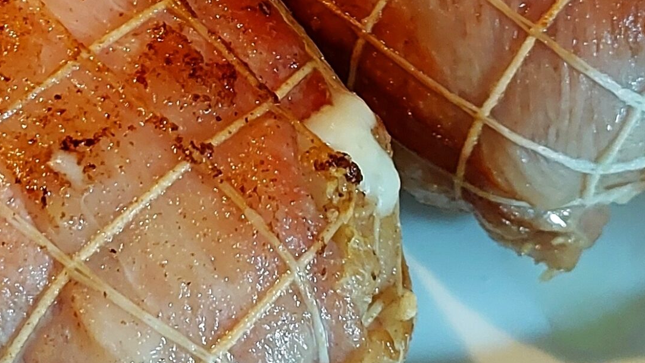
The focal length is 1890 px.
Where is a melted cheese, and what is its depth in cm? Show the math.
Location: (359, 147)
Edges: (332, 99), (395, 207)
Span in pixels = sqrt((395 - 332)^2 + (207 - 99)^2) = 125 px
Real span ≈ 1.7 cm
Depth = focal length * real span / span in pixels = 1890 * 1.7 / 125 = 25.7 cm
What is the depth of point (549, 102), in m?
0.262
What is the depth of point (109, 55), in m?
0.243
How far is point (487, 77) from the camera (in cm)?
26.4
